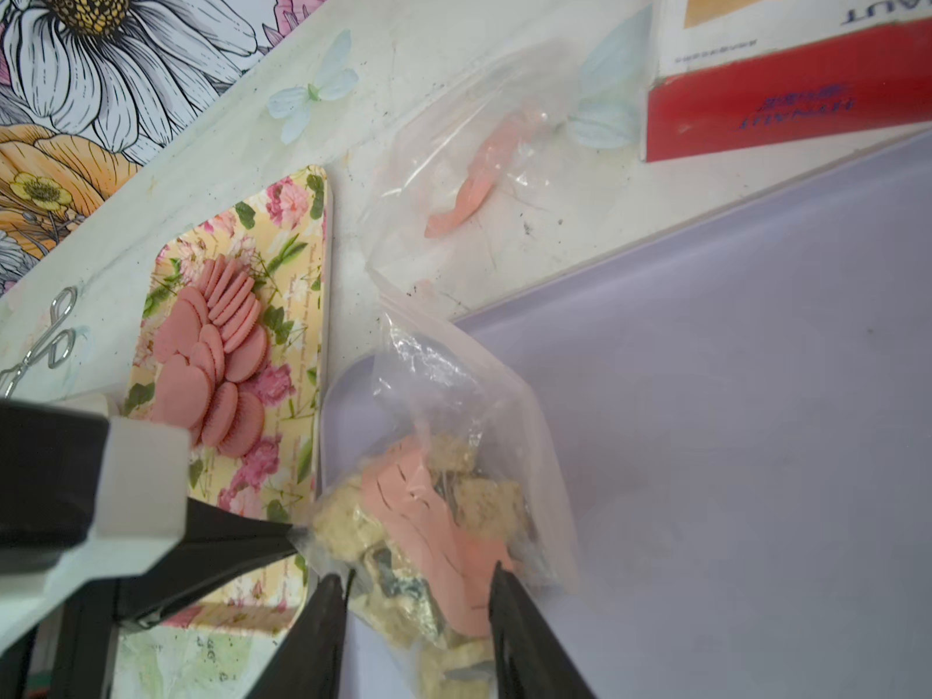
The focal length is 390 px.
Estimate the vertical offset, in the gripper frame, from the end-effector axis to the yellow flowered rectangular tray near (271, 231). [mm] You'd move 35 millimetres up.
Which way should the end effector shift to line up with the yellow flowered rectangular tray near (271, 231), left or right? Hmm, left.
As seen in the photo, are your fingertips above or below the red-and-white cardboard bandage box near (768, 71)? In the photo, the fingertips are below the red-and-white cardboard bandage box near (768, 71).
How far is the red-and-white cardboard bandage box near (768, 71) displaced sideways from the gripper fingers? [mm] 134 millimetres to the right.
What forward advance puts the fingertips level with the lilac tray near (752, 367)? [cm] Roughly 7.5 centimetres ahead of the tips.
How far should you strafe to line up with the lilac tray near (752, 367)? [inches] It comes to 5.1 inches to the right.
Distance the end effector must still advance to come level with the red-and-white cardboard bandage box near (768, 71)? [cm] That'd be 12.1 centimetres.
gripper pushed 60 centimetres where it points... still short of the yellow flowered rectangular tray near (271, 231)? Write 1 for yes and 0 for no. 0
